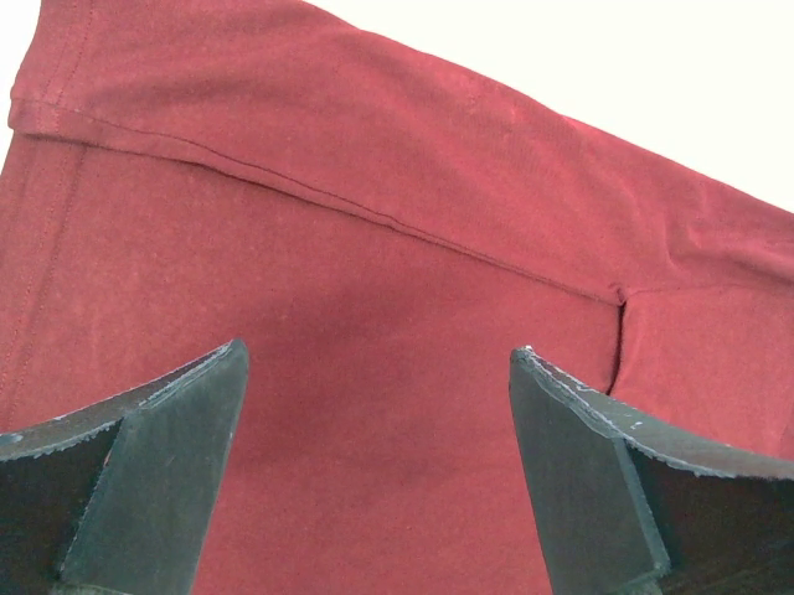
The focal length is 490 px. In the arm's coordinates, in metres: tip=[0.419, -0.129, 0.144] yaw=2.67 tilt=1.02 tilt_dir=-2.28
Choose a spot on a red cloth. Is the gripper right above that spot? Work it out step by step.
Red cloth: pixel (261, 172)
Going straight down, the gripper lands at: (305, 352)
Gap right in the picture ≈ -0.028 m
Gap up in the picture ≈ 0.095 m
Picture right, in the arm's axes = (cos(yaw), sin(yaw)) = (cos(2.67), sin(2.67)) = (-0.891, 0.454)
Picture up, in the arm's axes = (-sin(yaw), cos(yaw)) = (-0.454, -0.891)
Move = gap right × picture right + gap up × picture up = -0.028 × (-0.891, 0.454) + 0.095 × (-0.454, -0.891) = (-0.018, -0.097) m
Goal = tip + move = (0.419, -0.129) + (-0.018, -0.097) = (0.401, -0.226) m
Length of the move = √((-0.018)² + (-0.097)²) = 0.099 m
Lined up (within 0.02 m)? 0.099 ≥ 0.02, so no
